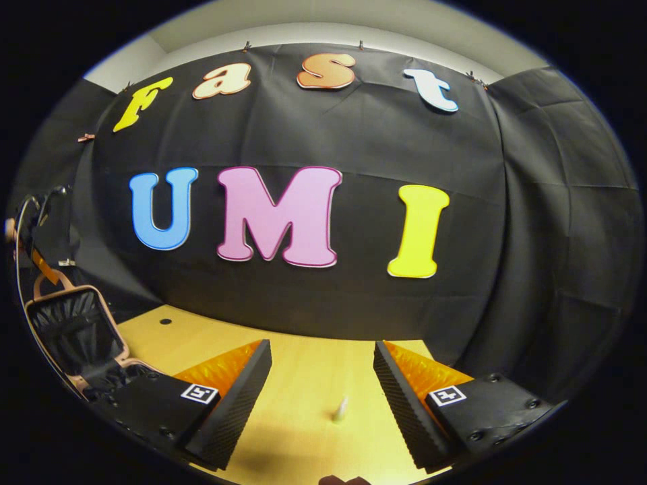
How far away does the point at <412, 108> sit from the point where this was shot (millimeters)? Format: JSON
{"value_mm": 520}
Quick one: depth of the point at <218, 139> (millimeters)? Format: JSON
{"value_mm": 537}
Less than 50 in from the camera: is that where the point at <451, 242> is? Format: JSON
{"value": true}
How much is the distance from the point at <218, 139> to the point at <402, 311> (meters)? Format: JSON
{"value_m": 0.859}
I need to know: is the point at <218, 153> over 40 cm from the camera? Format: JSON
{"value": true}
